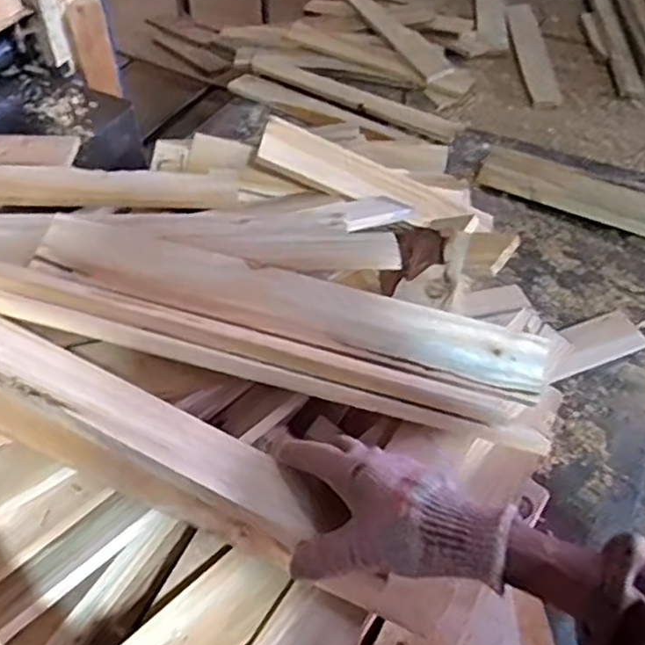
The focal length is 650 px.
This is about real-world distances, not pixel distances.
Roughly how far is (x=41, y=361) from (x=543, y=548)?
39.1 centimetres

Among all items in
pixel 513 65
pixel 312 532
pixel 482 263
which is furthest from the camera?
pixel 513 65

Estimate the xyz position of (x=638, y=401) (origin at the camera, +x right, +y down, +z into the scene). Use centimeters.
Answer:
(42.9, 11.0, 95.1)

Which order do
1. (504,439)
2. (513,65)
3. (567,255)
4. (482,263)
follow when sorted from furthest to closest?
(513,65) → (567,255) → (482,263) → (504,439)

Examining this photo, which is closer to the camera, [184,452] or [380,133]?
[184,452]

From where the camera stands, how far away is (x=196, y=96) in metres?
2.520

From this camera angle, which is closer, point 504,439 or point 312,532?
point 312,532

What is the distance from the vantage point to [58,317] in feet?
1.824

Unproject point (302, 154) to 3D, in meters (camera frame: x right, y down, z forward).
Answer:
(-0.029, -0.218, 0.856)

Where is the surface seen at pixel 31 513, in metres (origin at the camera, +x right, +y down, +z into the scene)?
(-0.265, 0.174, 0.563)

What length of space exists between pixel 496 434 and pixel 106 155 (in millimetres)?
703

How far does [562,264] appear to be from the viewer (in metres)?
1.139

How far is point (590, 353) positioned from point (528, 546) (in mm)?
636

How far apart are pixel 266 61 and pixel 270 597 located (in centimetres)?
128.1

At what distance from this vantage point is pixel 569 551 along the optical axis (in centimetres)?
43.5

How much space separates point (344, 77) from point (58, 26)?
671 mm

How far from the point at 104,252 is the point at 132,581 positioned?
0.327m

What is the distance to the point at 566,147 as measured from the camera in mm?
1354

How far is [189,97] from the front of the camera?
2.519 m

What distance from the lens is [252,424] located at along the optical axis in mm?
634

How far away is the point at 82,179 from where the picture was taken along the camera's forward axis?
832 mm

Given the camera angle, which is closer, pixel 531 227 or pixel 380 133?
pixel 531 227

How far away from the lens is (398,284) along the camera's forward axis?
0.770 m
